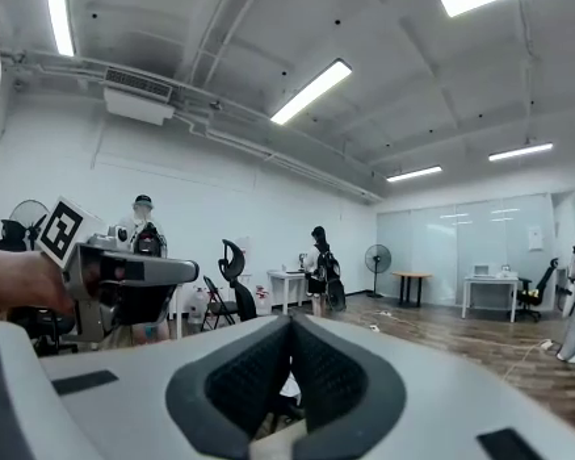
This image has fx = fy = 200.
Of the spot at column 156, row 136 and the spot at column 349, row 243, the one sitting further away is the spot at column 349, row 243.
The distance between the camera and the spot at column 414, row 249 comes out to 14 feet.
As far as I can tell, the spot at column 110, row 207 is 7 feet from the camera.
